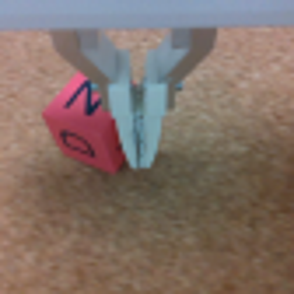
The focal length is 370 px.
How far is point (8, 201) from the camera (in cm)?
18.8
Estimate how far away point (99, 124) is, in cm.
16.4
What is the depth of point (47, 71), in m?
0.240
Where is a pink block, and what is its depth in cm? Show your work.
Location: (78, 124)
Edge pixels: (61, 95), (113, 173)
Span in pixels = sqrt((113 - 61)**2 + (173 - 95)**2) = 94 px
Real span ~ 4.6 cm
Distance from the camera = focal length * real span / span in pixels = 370 * 4.6 / 94 = 18.1 cm
